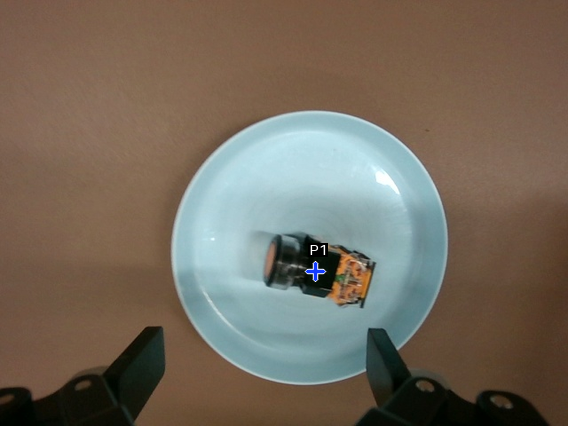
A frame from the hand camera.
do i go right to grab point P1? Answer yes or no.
Yes.
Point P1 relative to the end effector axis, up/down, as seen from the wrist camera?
Up 2.3 centimetres.
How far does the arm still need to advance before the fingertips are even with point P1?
Approx. 5.6 centimetres.
